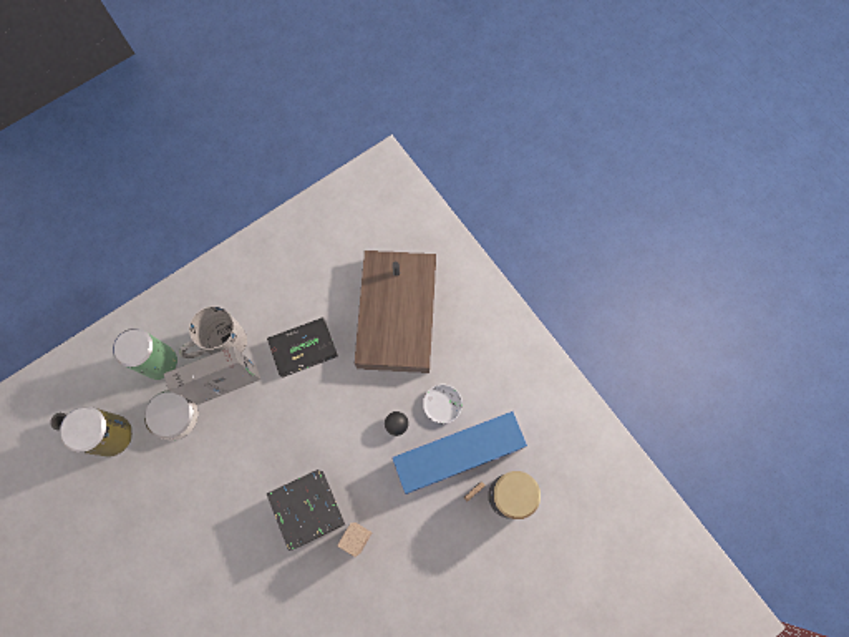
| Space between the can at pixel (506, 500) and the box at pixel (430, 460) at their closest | 2.9 centimeters |
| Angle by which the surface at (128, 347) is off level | 0° |
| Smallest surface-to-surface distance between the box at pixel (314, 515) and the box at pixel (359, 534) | 1.3 centimeters |
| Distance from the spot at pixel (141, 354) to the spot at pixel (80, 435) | 15.9 centimeters |
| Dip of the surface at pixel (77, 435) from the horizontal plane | 0° |
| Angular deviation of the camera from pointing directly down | 16° |
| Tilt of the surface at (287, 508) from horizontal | 0° |
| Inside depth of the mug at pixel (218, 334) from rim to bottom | 9.5 centimeters |
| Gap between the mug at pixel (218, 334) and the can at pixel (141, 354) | 2.4 centimeters |
